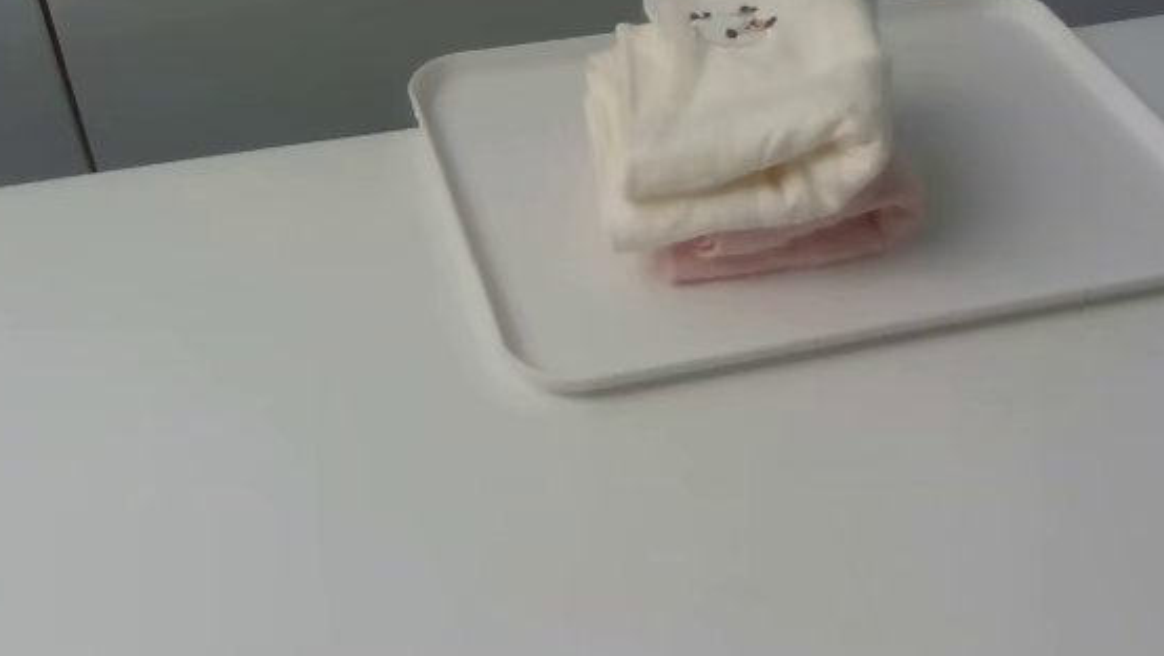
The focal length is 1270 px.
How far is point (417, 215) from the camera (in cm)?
63.4
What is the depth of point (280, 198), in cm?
63.9
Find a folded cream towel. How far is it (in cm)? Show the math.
Position in the image: (742, 99)
Edges: (589, 137), (887, 97)
Size in the image = √((887 - 589)² + (137 - 97)²) = 301 px
Physical size ≈ 12.9 cm
Distance from the camera = focal length × physical size / size in the image = 1270 × 12.9 / 301 = 54.4 cm
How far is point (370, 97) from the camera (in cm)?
77.5
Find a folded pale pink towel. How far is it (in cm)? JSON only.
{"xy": [795, 244], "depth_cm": 60.3}
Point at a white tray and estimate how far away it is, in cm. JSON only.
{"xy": [1047, 183], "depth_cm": 66.2}
